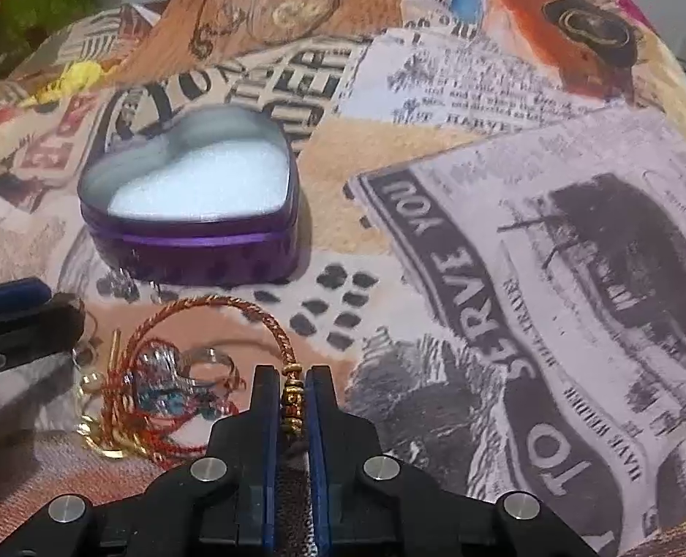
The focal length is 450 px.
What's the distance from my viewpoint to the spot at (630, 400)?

5 in

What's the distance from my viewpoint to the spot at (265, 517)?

3 in

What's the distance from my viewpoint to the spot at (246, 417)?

4 in

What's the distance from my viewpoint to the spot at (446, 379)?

6 in

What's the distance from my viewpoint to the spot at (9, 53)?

45 in

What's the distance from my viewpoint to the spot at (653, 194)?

8 in

